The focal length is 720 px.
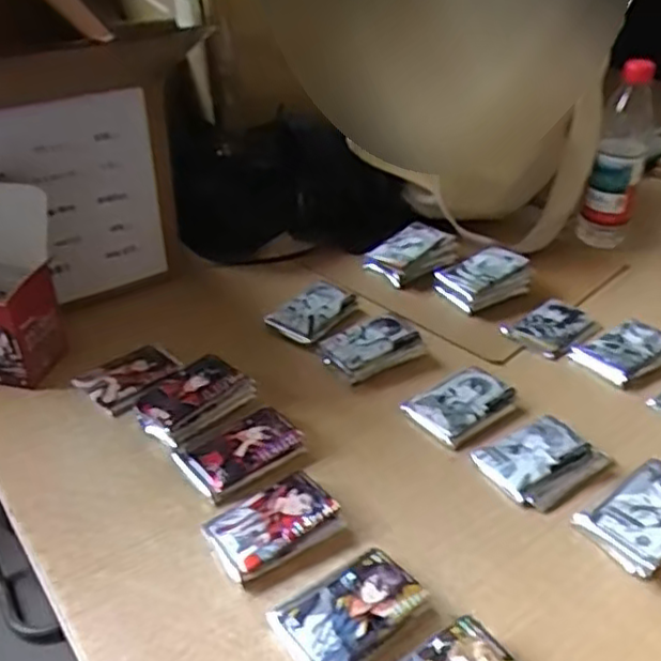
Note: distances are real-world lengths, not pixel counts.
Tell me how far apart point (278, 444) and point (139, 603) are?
0.15m

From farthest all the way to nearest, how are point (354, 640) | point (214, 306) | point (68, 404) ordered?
1. point (214, 306)
2. point (68, 404)
3. point (354, 640)

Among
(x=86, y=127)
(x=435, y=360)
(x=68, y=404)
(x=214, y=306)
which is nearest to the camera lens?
(x=86, y=127)

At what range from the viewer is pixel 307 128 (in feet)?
2.45

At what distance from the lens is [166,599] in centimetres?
48.1

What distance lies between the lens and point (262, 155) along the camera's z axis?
2.401ft

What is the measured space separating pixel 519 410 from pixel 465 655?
251mm

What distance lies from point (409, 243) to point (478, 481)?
29.6 cm

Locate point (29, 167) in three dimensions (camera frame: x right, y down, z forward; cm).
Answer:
(-22.0, -11.9, 53.6)

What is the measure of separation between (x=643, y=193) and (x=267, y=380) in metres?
0.62

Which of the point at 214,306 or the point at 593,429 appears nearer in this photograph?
the point at 593,429

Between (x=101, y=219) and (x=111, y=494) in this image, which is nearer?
(x=111, y=494)

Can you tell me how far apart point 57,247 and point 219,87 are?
264 mm

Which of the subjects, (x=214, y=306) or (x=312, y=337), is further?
(x=214, y=306)

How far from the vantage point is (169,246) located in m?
0.69

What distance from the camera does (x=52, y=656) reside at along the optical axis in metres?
1.14

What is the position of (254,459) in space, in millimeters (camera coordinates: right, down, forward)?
(-58, 99, 554)

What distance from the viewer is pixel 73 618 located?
46.8cm

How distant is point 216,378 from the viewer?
1.951 feet

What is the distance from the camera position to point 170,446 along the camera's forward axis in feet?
1.86

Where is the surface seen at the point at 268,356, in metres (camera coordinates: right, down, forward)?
(-0.055, 0.024, 0.650)

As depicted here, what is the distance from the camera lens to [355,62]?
761 mm

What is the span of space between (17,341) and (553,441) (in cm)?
43.1
